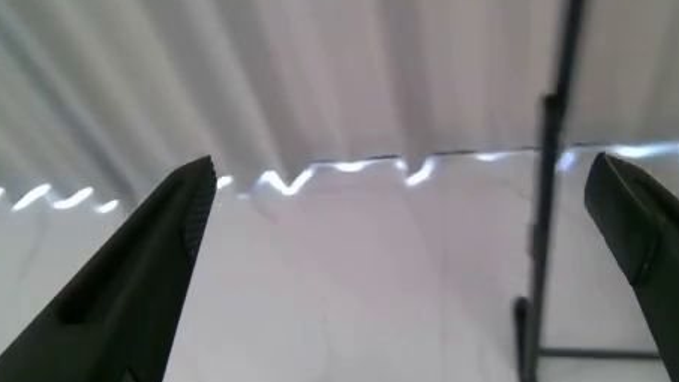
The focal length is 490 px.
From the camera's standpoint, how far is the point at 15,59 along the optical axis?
125.1cm

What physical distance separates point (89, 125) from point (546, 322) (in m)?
1.32

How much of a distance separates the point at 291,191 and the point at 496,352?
30.39 inches

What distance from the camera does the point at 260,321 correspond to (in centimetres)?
123.2

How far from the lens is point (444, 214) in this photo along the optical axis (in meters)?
1.33

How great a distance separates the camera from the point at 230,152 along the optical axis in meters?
1.46

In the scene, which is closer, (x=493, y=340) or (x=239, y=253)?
(x=493, y=340)

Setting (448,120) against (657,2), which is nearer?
(657,2)

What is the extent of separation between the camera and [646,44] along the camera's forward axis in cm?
110.7

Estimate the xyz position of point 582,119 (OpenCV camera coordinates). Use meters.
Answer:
(0.671, -0.198, 1.298)

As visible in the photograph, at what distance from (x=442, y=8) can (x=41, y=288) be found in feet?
4.49

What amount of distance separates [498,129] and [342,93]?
1.505ft

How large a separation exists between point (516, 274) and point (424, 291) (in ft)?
0.74

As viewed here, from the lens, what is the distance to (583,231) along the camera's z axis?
47.45 inches

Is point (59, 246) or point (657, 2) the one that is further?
point (59, 246)

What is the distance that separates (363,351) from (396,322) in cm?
10.3

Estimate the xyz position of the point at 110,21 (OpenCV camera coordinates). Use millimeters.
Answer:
(-545, -405, 1169)

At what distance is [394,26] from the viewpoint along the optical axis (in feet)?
3.72

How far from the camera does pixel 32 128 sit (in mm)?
1458

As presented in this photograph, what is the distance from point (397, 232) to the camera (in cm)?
132.8

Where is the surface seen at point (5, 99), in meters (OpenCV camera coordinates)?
(-0.937, -0.257, 1.388)
